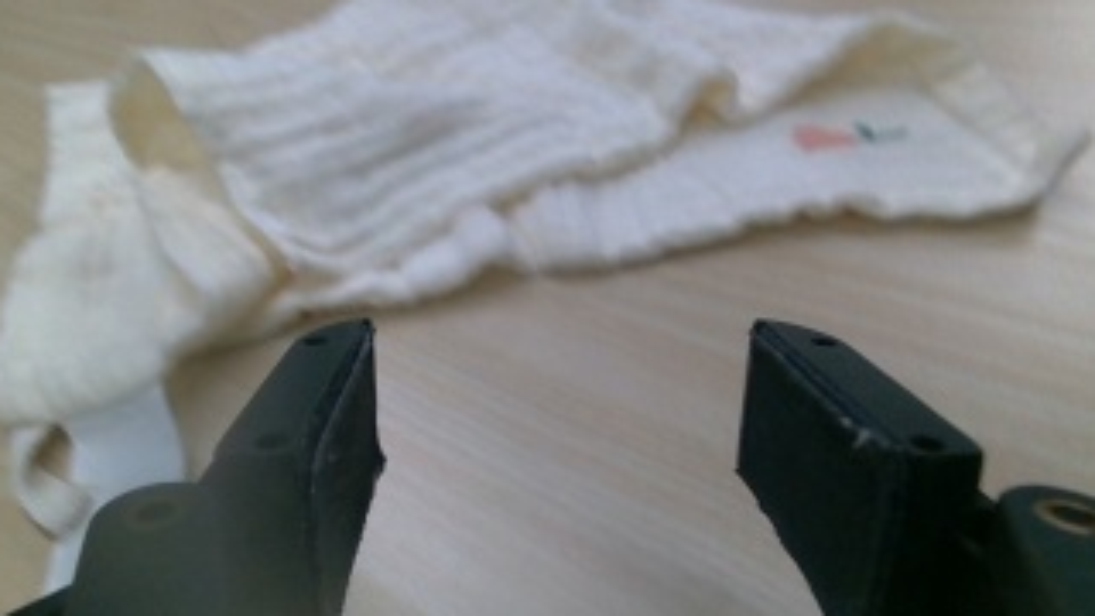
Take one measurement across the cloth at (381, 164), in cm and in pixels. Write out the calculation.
Real size ≈ 27.7 cm
Opposite edges: (24, 248), (941, 33)
Apparent size = √((941 - 24)² + (248 - 33)²) = 942 px
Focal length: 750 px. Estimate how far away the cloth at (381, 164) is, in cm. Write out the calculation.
Depth = focal length · real size / apparent size = 750 · 27.7 / 942 = 22.1 cm
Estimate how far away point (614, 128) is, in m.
0.217
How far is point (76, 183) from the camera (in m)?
0.226
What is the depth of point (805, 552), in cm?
8.6
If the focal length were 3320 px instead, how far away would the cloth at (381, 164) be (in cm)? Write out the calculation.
Depth = focal length · real size / apparent size = 3320 · 27.7 / 942 = 97.6 cm
